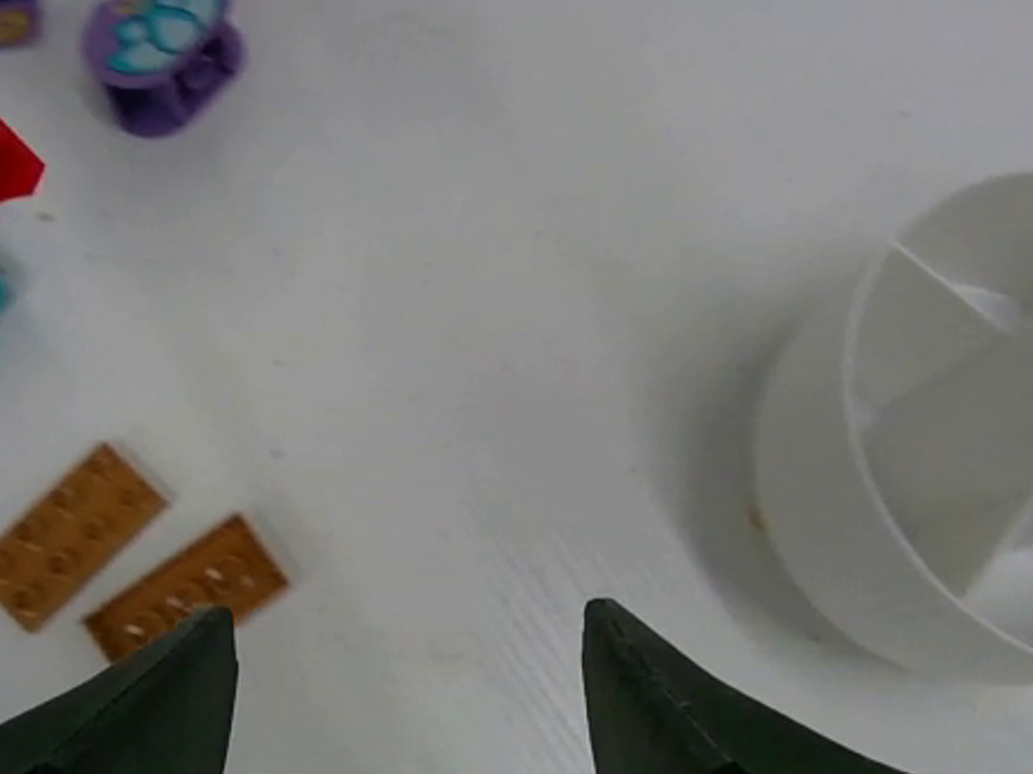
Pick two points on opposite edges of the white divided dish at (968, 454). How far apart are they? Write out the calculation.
Real size ~ 14.3 cm
Opposite edges: (969, 188), (969, 676)
Size in pixels = 676 - 188 = 488 px
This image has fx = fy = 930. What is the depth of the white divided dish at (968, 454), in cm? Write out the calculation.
Distance from the camera = focal length * real size / size in pixels = 930 * 14.3 / 488 = 27.3 cm
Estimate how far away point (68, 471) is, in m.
0.328
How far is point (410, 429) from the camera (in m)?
0.337
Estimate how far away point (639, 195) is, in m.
0.363
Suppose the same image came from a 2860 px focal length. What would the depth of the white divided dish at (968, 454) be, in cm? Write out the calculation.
Distance from the camera = focal length * real size / size in pixels = 2860 * 14.3 / 488 = 83.8 cm
